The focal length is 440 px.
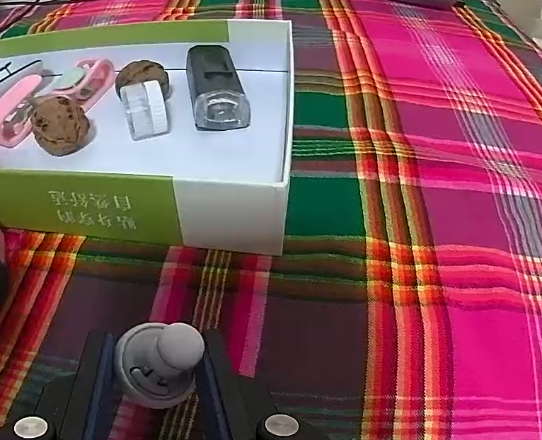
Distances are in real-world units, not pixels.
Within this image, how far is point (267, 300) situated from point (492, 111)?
0.197 meters

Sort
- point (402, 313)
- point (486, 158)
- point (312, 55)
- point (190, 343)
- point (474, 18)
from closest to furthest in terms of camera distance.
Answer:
point (190, 343), point (402, 313), point (486, 158), point (312, 55), point (474, 18)

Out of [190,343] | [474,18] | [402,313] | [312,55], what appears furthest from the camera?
[474,18]

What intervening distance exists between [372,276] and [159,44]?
18.7 cm

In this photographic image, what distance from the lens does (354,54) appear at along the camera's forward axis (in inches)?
11.10

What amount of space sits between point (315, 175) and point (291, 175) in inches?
0.43

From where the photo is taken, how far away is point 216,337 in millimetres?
110

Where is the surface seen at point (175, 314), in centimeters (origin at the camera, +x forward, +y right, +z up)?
(14.5, -3.2, -3.3)

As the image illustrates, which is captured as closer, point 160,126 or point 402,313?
point 402,313

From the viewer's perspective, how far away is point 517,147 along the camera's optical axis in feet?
0.725

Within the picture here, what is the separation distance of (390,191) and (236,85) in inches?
3.56

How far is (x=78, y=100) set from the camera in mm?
221

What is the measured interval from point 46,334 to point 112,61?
0.189 m

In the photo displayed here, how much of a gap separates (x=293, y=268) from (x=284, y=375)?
42mm

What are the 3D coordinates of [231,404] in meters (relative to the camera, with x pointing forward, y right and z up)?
(0.084, -0.007, -0.038)

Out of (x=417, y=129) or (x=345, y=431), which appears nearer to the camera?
(x=345, y=431)

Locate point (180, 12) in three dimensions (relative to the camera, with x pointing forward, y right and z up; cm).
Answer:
(34.4, -6.9, 18.1)

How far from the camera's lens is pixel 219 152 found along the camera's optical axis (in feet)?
0.670

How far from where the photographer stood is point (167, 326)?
0.346 feet

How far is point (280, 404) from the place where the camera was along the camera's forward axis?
12.5cm

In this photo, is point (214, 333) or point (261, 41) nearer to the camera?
point (214, 333)

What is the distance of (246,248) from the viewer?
0.160m

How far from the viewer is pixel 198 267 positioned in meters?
0.158
